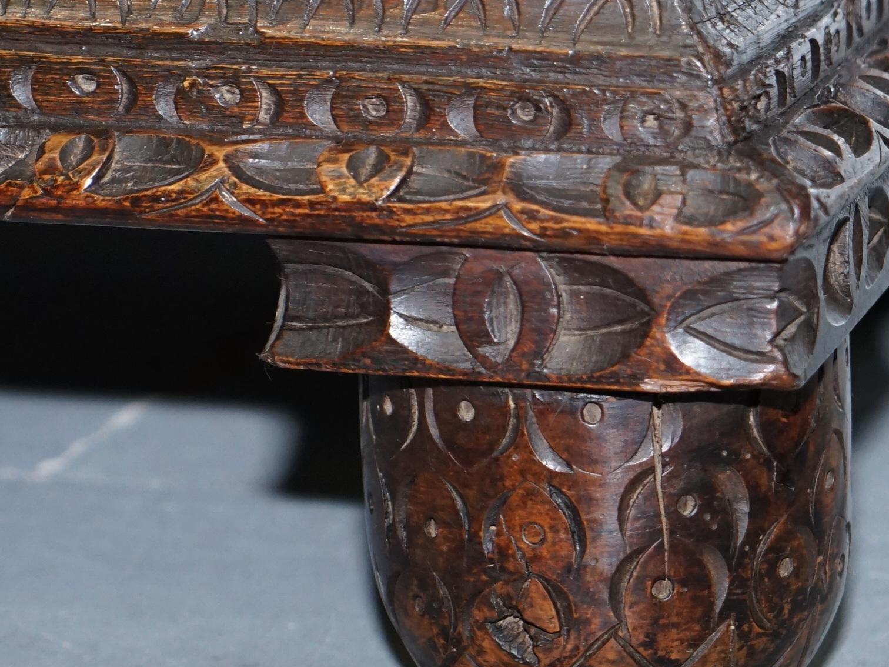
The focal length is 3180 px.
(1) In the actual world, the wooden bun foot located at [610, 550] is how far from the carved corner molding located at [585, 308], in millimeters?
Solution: 61 mm
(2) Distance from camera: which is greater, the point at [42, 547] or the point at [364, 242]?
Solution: the point at [42, 547]
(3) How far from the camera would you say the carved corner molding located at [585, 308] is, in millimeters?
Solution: 640 mm
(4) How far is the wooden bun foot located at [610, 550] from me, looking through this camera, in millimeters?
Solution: 671 mm
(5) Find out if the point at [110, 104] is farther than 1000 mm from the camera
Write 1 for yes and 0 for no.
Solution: 0
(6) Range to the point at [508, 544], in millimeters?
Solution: 676 mm
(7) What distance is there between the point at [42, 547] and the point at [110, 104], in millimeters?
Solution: 218 mm
